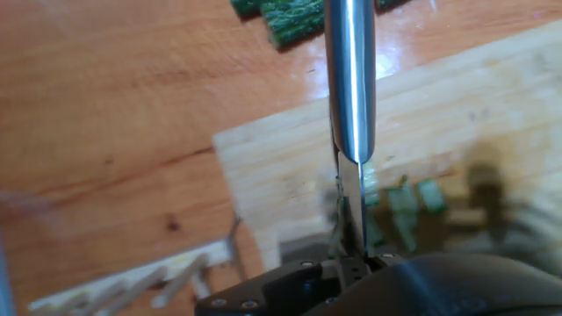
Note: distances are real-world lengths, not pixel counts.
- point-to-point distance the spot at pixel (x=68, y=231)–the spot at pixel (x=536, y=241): 42.3 centimetres
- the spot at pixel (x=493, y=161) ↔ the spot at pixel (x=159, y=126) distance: 29.2 centimetres
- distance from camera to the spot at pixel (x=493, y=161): 31.7 centimetres
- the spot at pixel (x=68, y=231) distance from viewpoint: 39.7 centimetres
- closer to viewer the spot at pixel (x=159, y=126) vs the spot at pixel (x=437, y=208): the spot at pixel (x=437, y=208)
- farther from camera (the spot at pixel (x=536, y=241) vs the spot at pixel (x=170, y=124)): the spot at pixel (x=170, y=124)
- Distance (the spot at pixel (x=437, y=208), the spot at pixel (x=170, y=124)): 24.8 centimetres
